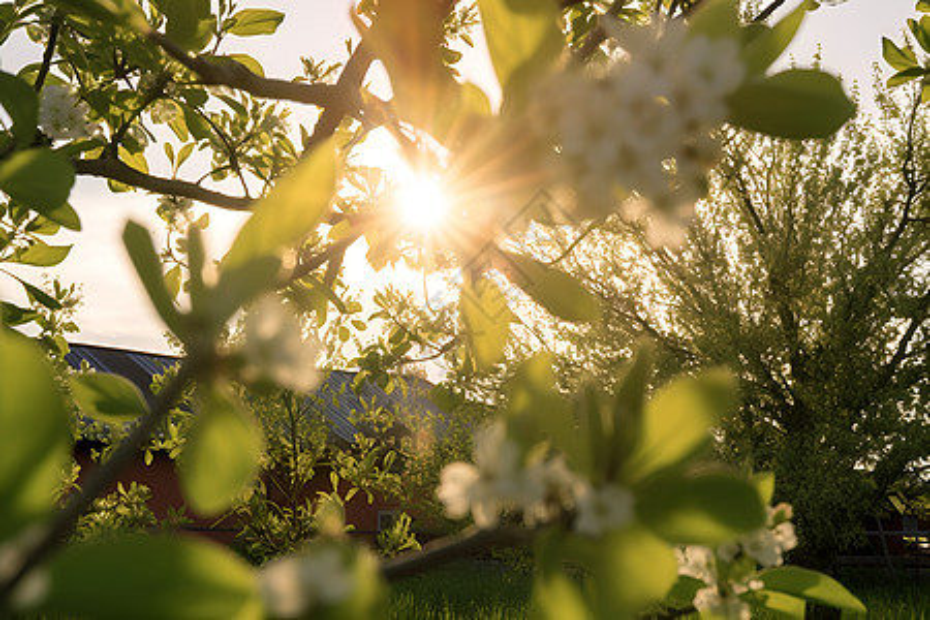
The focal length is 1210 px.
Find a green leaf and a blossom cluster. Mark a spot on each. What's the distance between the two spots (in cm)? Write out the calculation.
Green leaf: at (220, 453), depth ≈ 47.0 cm
Blossom cluster: at (643, 122), depth ≈ 47.3 cm
Gap across the image ≈ 21.0 cm
Depth gap = 47.3 - 47.0 = 0.3 cm
Distance = √(gap across the image² + depth gap²) = √(21.0² + 0.3²) = 21.0 cm
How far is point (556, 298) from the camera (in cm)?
59.1
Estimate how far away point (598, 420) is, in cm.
47.9
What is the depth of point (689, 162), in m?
0.49
